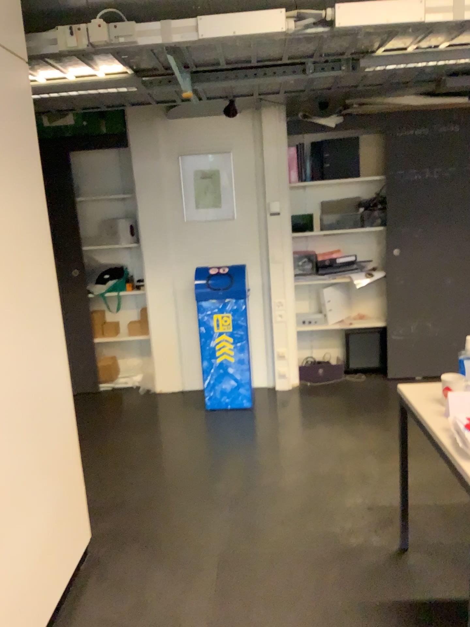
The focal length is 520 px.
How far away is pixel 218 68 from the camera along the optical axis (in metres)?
2.57

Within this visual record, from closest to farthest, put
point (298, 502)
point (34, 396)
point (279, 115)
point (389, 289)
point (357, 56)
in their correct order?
point (34, 396), point (357, 56), point (298, 502), point (279, 115), point (389, 289)

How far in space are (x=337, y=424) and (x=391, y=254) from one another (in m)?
1.48

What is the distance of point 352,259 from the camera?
173 inches

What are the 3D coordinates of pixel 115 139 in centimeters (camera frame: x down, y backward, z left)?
(-131, -401, 92)

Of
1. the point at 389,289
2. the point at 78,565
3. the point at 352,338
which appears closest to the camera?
the point at 78,565

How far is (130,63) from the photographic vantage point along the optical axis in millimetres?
2338

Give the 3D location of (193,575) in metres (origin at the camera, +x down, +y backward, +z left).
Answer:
(1.10, -2.18, 0.18)

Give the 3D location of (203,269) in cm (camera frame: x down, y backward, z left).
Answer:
(-31, -389, 24)

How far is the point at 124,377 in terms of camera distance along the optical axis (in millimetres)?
4754

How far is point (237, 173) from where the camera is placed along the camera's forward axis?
4113mm

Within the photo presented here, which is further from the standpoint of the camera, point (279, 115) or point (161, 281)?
point (161, 281)

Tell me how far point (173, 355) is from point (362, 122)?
2370 mm

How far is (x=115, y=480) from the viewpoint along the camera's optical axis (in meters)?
2.99

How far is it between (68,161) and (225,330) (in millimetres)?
1971

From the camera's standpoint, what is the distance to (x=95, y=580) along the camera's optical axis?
219 cm

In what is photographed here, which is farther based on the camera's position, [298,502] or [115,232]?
[115,232]

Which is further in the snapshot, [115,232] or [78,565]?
[115,232]

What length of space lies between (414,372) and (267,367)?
123 cm

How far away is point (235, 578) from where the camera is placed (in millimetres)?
2152

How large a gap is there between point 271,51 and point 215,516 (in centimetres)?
219

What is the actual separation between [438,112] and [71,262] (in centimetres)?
310

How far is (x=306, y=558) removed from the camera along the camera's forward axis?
224 centimetres
